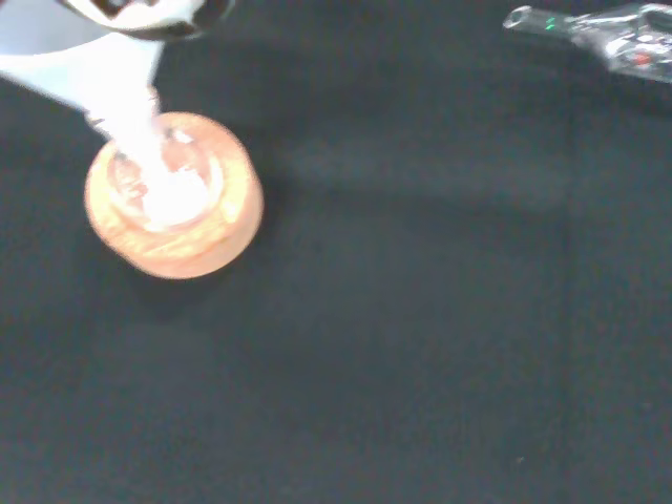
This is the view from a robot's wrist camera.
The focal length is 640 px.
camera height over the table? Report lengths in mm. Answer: 308 mm
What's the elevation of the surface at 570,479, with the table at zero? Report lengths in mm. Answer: 0 mm
